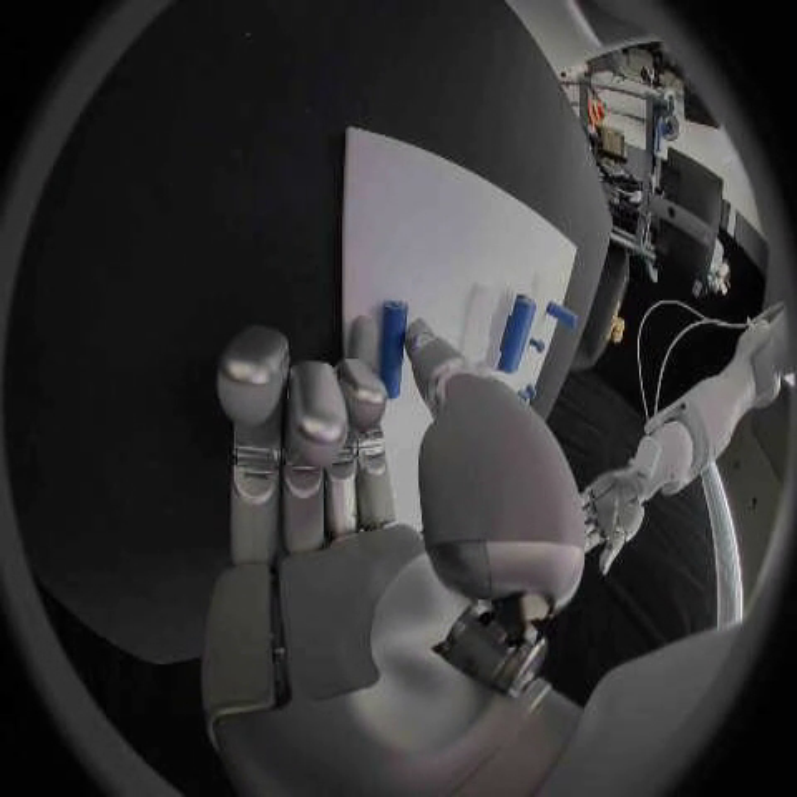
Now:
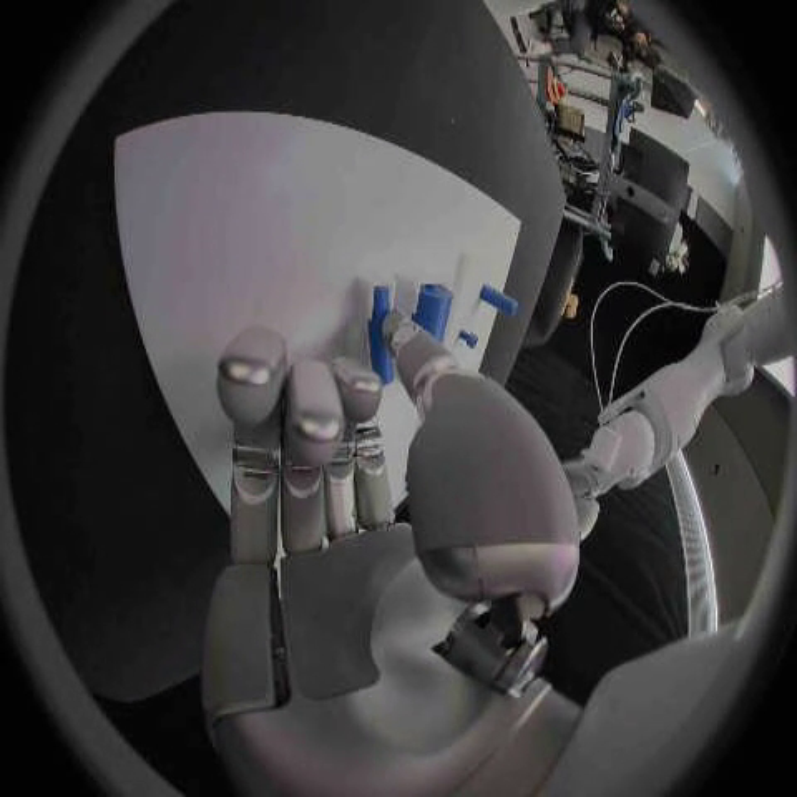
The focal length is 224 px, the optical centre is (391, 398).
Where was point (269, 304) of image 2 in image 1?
[425, 291]
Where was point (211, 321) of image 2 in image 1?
[389, 291]
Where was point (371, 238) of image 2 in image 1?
[485, 256]
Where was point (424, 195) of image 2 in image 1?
[516, 228]
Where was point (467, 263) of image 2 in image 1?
[538, 282]
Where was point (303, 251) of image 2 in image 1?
[449, 258]
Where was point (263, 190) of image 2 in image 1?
[434, 209]
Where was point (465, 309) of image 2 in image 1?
[534, 321]
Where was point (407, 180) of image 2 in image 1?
[508, 217]
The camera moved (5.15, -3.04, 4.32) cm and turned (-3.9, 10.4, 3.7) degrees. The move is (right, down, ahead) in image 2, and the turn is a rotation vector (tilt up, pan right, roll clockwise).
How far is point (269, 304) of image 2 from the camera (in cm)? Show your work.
In image 1: (425, 291)
Lens distortion: too large to triangulate
Depth by eye ≈ 9.4 cm
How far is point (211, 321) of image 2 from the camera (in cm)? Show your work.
In image 1: (389, 291)
Lens distortion: too large to triangulate
Depth by eye ≈ 7.6 cm
